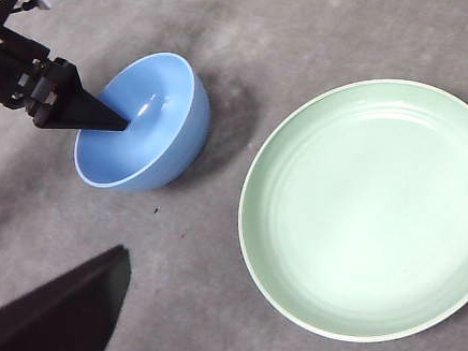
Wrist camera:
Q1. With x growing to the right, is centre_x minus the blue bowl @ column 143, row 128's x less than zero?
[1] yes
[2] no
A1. 2

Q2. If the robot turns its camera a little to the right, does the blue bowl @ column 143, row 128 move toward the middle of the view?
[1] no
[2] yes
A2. 1

